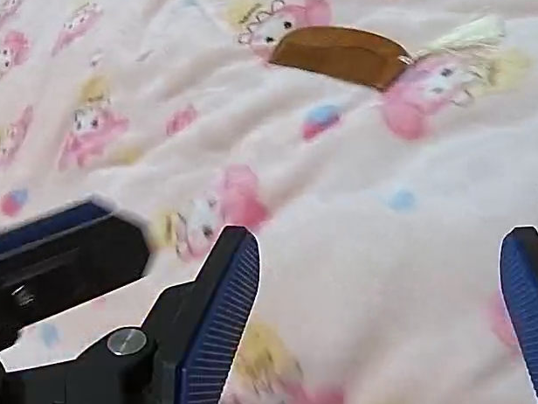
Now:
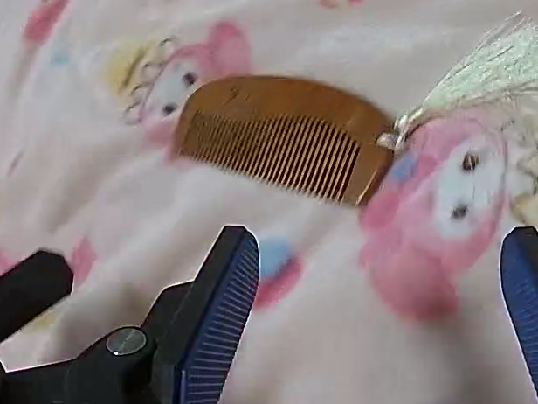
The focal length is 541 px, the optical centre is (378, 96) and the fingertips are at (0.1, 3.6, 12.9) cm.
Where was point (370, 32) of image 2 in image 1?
[405, 11]
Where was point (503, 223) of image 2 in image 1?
[458, 95]
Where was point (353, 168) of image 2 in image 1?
[381, 71]
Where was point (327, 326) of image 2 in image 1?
[350, 139]
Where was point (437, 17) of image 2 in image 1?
[443, 7]
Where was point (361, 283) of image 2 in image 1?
[374, 122]
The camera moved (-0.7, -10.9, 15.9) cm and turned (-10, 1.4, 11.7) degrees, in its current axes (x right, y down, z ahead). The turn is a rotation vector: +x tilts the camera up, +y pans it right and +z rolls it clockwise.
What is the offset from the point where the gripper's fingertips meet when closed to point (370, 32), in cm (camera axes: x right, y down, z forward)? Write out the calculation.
In image 1: (405, 11)
Lens distortion: small
Without the rotation = (405, 11) rotated by (10, -1.4, -11.7) degrees = (364, -91)
Disparity in y = -91 - 32 = -123 px
Pixels from centre = -91 - 96 = -187 px
Depth = (focal length * move down - pixels from centre * move ahead) / disparity = (541 * (-10.9) - (-187) * 15.9) / (-123) = (-5896.9 - (-2973.3)) / (-123) = -2923.6 / (-123) = 23.8 cm
Right of the camera = (x - centre x) * depth / focal length = (370 - 378) * 23.8 / 541 = -0.4 cm
Down from the camera = (y - centre y) * depth / focal length = (32 - 96) * 23.8 / 541 = -2.8 cm
Offset = (right, down, depth) - fingertips = (-0.4, -2.8, 23.8) - (0.1, 3.6, 12.9) = (-0.5, -6.4, 10.9) cm
Between the fingers? no
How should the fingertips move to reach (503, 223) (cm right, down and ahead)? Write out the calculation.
In image 1: (458, 95)
Lens distortion: small
Without the rotation = (458, 95) rotated by (10, -1.4, -11.7) degrees = (434, -15)
Disparity in y = -15 - 223 = -238 px
Pixels from centre = -15 - 96 = -111 px
Depth = (focal length * move down - pixels from centre * move ahead) / disparity = (541 * (-10.9) - (-111) * 15.9) / (-238) = (-5896.9 - (-1764.9)) / (-238) = -4132 / (-238) = 17.4 cm
Right of the camera ≈ 4.2 cm
Down from the camera ≈ 4.3 cm
Offset = (right, down, depth) - fingertips = (4.2, 4.3, 17.4) - (0.1, 3.6, 12.9) = (4.1, 0.7, 4.5) cm
Between the fingers? no
